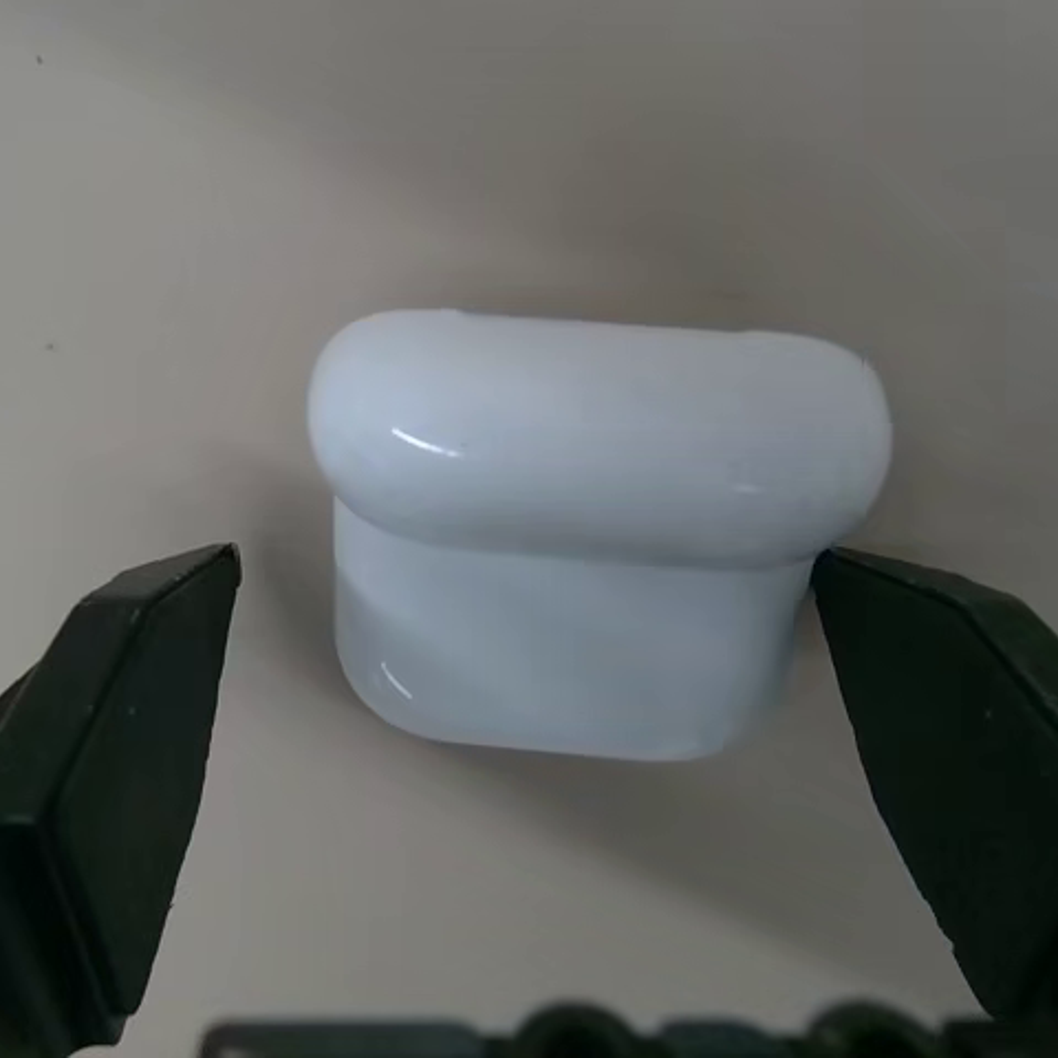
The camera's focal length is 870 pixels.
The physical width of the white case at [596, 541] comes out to five centimetres.
